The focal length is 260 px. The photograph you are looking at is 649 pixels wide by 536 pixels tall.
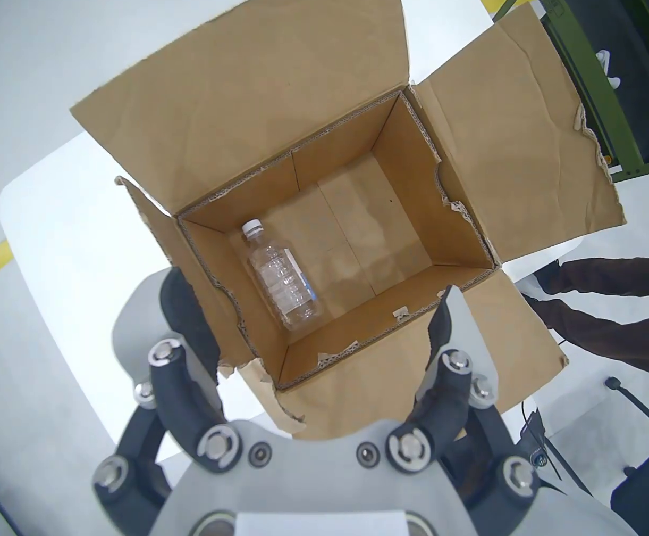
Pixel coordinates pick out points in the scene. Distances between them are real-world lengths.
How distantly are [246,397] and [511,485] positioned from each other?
46.1cm

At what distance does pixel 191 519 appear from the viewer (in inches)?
1.83

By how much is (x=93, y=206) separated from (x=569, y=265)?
4.789 ft

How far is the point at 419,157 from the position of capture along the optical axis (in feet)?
1.059

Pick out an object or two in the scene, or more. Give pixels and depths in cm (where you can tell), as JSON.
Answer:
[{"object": "clear plastic bottle", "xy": [280, 277]}, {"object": "open cardboard box", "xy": [423, 195], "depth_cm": 35.9}]

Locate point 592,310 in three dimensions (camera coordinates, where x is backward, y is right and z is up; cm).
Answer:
(-111.5, 124.1, -19.5)

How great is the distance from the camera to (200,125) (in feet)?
0.762

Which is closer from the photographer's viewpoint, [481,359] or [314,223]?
[481,359]

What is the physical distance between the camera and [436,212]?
353mm

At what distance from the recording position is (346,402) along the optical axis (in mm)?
264

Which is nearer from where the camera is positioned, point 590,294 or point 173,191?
point 173,191

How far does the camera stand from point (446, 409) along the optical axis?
2.78 inches

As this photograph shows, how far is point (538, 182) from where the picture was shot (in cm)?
25.0

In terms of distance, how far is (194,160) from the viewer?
249mm

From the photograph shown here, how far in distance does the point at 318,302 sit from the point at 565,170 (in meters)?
0.340

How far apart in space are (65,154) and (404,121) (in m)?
0.568

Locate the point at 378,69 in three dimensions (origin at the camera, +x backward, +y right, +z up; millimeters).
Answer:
(-271, 58, 212)

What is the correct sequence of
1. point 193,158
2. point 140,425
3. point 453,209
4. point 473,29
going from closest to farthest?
1. point 140,425
2. point 193,158
3. point 453,209
4. point 473,29
